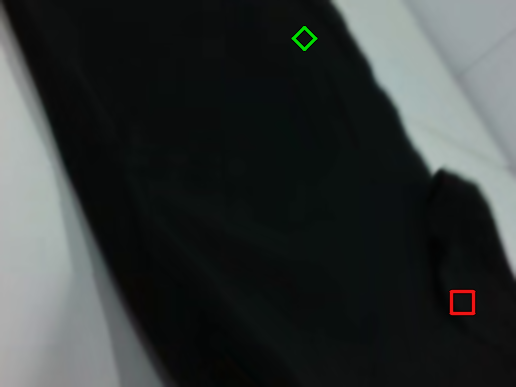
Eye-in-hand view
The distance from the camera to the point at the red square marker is 52.9 centimetres.
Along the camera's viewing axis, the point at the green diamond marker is 64.7 centimetres out.
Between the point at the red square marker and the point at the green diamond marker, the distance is 27.9 centimetres.
